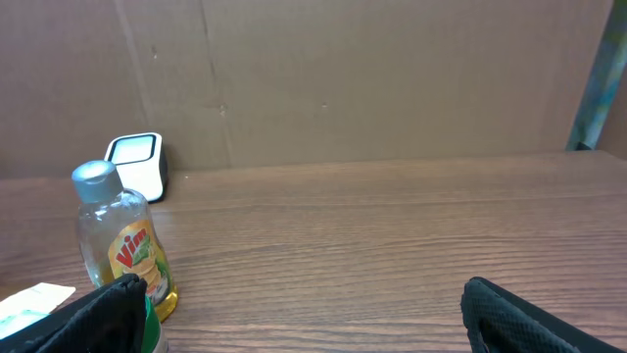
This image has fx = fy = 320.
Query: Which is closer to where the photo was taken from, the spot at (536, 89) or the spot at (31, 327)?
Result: The spot at (31, 327)
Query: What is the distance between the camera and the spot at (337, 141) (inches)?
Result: 24.4 inches
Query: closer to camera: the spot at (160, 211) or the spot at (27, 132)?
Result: The spot at (160, 211)
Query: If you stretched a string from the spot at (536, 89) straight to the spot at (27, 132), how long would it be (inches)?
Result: 38.4 inches
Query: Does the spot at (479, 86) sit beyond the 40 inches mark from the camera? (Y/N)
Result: N
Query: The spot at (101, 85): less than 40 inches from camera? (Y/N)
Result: Y
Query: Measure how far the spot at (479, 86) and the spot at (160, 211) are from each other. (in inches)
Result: 23.2 inches
